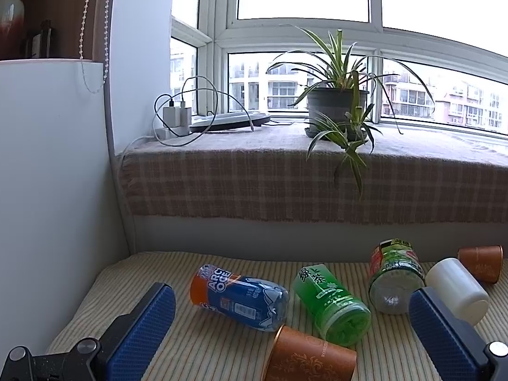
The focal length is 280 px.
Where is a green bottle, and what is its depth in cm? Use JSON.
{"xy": [341, 318], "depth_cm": 29.9}
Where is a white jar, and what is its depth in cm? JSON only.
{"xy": [451, 280], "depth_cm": 34.4}
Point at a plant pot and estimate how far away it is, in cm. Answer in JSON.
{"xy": [330, 101], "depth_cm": 57.4}
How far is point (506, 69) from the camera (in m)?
1.029
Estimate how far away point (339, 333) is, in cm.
30.7
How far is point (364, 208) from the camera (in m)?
0.513
